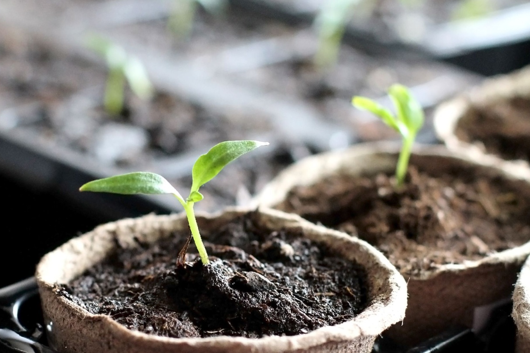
Prompt: What would a ruler say the small green sprout at 163,186 is, lengthwise in cm?
Response: about 4.3 centimetres

